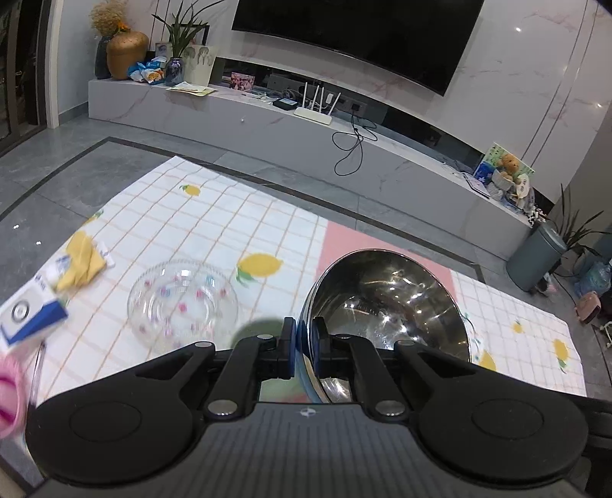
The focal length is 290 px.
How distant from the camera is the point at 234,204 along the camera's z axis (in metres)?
0.519

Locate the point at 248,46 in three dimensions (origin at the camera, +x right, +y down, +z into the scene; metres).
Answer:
(-0.333, -1.198, 1.287)

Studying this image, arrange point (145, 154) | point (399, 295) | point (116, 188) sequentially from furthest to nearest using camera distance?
point (145, 154) > point (116, 188) > point (399, 295)

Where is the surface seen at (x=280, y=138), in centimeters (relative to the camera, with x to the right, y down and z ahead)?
(-13.3, -60.4, 138.3)

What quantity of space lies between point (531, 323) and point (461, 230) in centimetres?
107.6

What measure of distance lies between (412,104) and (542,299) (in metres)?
1.465

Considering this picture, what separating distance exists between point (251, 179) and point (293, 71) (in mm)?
685

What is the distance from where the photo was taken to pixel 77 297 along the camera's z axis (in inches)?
11.44

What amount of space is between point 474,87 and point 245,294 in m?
1.613

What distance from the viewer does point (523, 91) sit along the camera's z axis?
107.3 cm

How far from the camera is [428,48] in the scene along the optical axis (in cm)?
104.1

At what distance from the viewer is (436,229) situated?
152.8 cm

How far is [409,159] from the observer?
1.330m

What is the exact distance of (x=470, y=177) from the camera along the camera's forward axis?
1.491 m

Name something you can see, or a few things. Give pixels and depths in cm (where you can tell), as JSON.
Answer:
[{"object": "grey bin", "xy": [536, 261], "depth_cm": 127.2}, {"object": "blue-white box", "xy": [27, 318]}, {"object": "lemon-check mat", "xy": [191, 230], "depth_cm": 44.1}, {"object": "shiny steel bowl", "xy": [386, 303], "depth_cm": 20.4}, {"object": "long TV bench", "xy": [306, 134], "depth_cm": 134.0}, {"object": "yellow cloth", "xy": [82, 261], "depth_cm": 30.2}]

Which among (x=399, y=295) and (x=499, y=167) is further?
(x=499, y=167)

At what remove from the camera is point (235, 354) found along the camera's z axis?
0.291 feet
